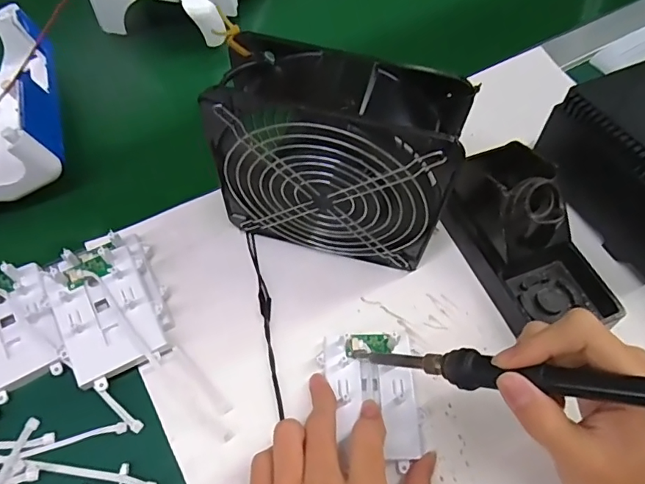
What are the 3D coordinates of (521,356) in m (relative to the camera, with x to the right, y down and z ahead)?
(0.101, 0.058, 0.245)

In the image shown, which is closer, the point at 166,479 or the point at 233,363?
the point at 166,479

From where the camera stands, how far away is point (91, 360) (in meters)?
0.32

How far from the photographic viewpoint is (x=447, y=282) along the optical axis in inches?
14.68

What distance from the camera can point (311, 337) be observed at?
0.35 m

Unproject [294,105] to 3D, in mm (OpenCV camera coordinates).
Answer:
(-15, -75, 265)

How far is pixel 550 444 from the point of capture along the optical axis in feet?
0.77

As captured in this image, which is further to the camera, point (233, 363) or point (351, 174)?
point (233, 363)

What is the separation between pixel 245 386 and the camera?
327 millimetres

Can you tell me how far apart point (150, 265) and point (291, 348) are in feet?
0.41

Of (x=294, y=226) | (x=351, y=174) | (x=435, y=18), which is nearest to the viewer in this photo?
(x=351, y=174)

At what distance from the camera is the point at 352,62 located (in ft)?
0.91

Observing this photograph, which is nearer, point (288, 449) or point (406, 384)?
point (288, 449)

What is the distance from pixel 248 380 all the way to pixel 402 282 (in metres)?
0.14

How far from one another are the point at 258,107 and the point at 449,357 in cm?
17.8

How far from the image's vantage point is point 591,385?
22.7cm

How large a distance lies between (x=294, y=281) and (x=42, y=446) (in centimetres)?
19.4

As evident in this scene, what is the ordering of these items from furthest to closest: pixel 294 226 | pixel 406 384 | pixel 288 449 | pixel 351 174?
pixel 294 226
pixel 406 384
pixel 351 174
pixel 288 449

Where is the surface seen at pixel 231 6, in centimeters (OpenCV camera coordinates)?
(-9.6, -24.8, 51.0)

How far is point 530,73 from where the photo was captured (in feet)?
1.67

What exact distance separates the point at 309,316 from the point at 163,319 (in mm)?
104

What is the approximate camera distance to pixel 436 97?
289 millimetres

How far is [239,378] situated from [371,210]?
5.68 inches
